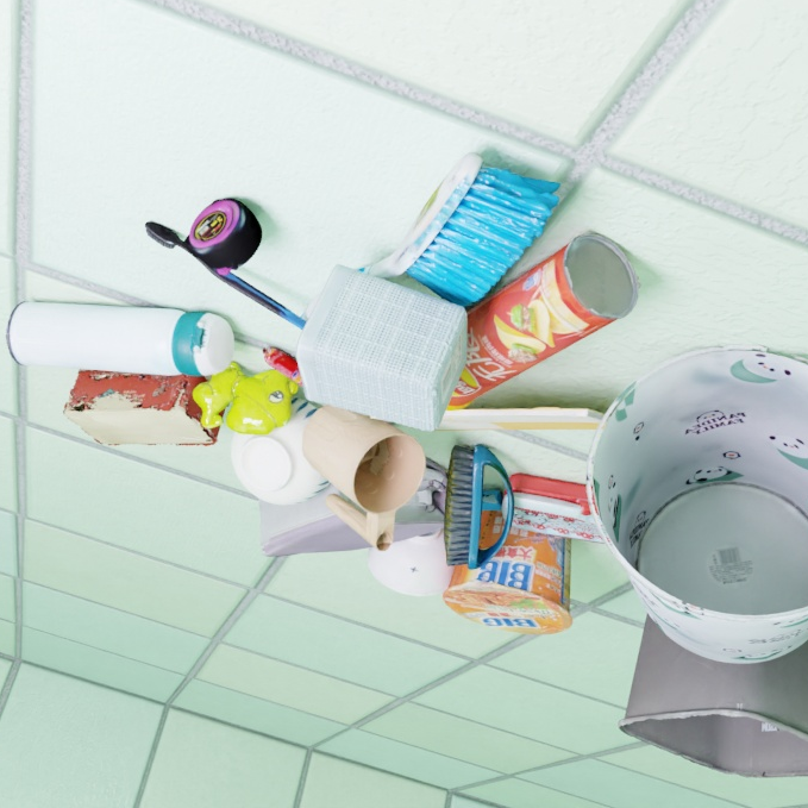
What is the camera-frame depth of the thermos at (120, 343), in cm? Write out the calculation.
Opposite edges: (7, 333), (234, 346)
Real size across the view ≈ 22.4 cm
Apparent size = √((234 − 7)² + (346 − 333)²) = 227 px
Focal length ≈ 1090 px
Distance = focal length × real size ÷ apparent size = 1090 × 22.4 ÷ 227 = 107.6 cm
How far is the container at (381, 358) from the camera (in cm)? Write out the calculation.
Opposite edges: (302, 327), (459, 376)
Real size across the view ≈ 12.9 cm
Apparent size = √((459 − 302)² + (376 − 327)²) = 164 px
Distance = focal length × real size ÷ apparent size = 1090 × 12.9 ÷ 164 = 85.7 cm
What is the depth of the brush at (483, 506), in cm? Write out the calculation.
Opposite edges: (483, 445), (476, 568)
Real size across the view ≈ 13.2 cm
Apparent size = √((483 − 476)² + (568 − 445)²) = 123 px
Distance = focal length × real size ÷ apparent size = 1090 × 13.2 ÷ 123 = 117.0 cm
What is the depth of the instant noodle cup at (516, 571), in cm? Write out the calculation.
Opposite edges: (442, 594), (568, 593)
Real size across the view ≈ 14.8 cm
Apparent size = √((568 − 442)² + (594 − 593)²) = 126 px
Distance = focal length × real size ÷ apparent size = 1090 × 14.8 ÷ 126 = 128.0 cm
